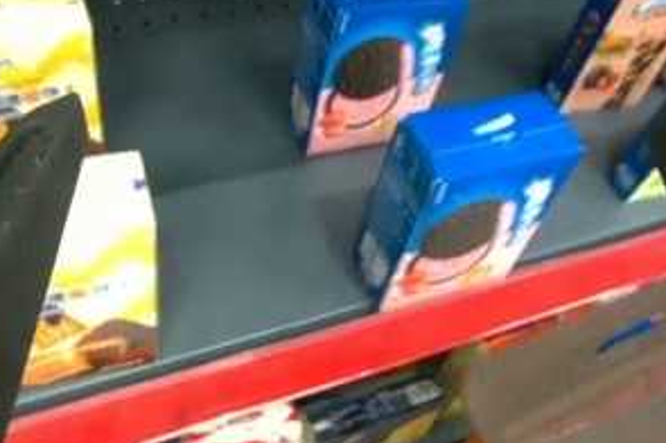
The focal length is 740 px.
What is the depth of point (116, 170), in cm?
35.6
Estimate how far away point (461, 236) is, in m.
0.450
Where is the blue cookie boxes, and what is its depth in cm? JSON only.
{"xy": [463, 195], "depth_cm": 41.6}
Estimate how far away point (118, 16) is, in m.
0.652
